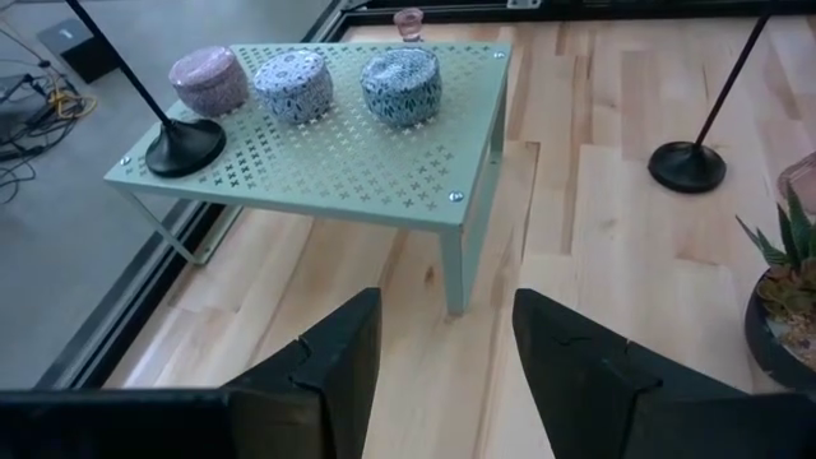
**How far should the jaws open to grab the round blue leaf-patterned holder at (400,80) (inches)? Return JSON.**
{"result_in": 2.3}

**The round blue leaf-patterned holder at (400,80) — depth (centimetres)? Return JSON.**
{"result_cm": 29.6}

